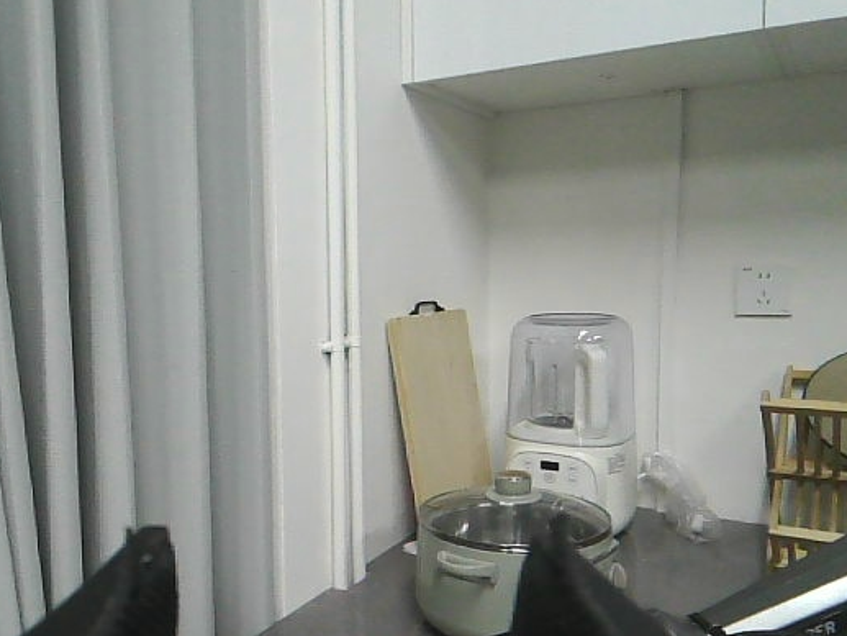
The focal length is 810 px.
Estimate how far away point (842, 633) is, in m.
0.42
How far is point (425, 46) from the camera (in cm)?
132.3
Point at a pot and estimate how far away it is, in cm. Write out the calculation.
Location: (474, 531)
Opposite edges: (417, 586), (604, 511)
Apparent size = √((604 − 417)² + (586 − 511)²) = 201 px
Real size ≈ 25.5 cm
Depth = focal length × real size ÷ apparent size = 810 × 25.5 ÷ 201 = 102.8 cm
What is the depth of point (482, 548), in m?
0.94
